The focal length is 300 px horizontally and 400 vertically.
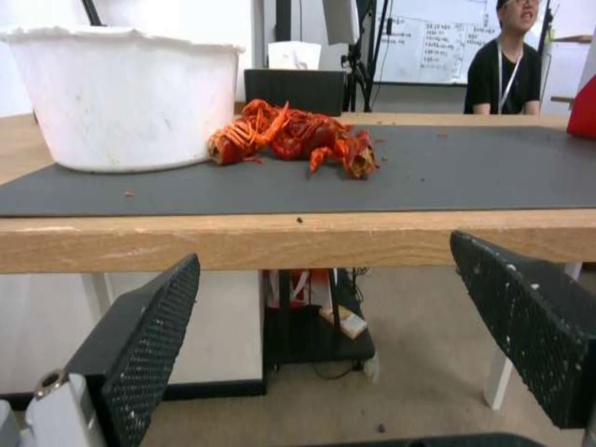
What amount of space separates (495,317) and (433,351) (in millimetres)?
1349

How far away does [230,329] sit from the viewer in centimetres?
102.8

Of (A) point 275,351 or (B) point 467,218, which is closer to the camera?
(B) point 467,218

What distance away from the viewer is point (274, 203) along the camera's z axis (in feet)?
0.757

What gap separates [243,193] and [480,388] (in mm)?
1242

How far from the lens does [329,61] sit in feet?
8.509

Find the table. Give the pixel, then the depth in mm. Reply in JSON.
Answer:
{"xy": [323, 248], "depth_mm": 203}

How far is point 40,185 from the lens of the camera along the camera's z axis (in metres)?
0.257

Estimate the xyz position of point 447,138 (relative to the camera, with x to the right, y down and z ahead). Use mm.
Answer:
(236, -106, 462)

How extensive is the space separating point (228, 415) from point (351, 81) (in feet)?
5.687

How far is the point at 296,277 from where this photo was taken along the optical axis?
3.884 feet

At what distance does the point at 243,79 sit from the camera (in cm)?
75.3

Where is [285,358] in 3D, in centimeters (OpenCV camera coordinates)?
(-3.5, 36.7, 114.5)

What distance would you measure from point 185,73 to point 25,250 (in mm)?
158

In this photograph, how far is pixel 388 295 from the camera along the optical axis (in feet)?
5.244

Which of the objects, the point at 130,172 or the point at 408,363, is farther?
the point at 408,363

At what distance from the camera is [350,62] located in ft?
6.663

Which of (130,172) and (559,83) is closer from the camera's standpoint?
(130,172)
